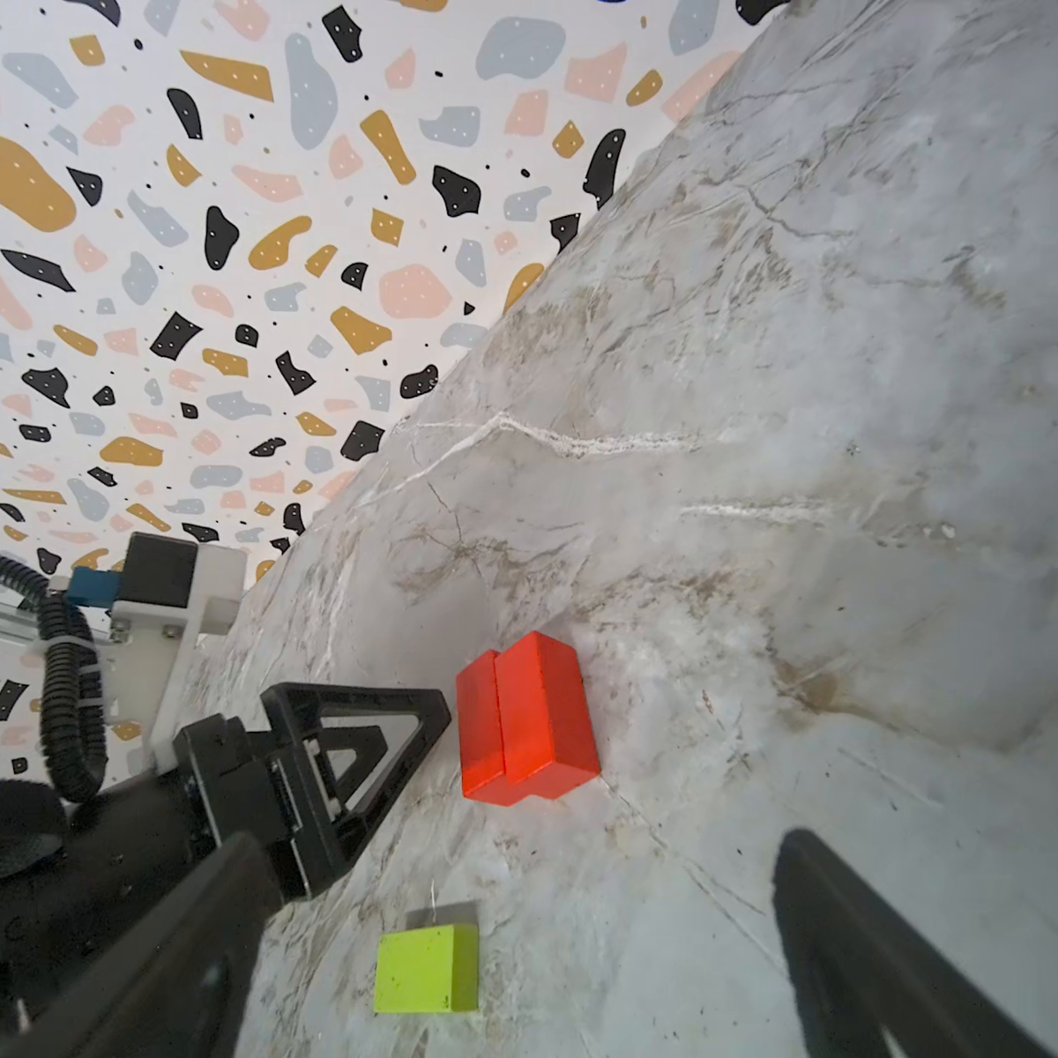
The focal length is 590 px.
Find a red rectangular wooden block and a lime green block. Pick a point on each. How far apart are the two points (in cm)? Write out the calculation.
Red rectangular wooden block: pixel (542, 714), depth ≈ 25.3 cm
Lime green block: pixel (430, 960), depth ≈ 26.8 cm
Difference in the image plane ≈ 12.0 cm
Depth difference = 26.8 - 25.3 = 1.5 cm
Straight-line distance = √(difference in the image plane² + depth difference²) = √(12.0² + 1.5²) = 12.1 cm
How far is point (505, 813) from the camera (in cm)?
28.9
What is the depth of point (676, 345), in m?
0.326
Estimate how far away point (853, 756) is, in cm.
18.8
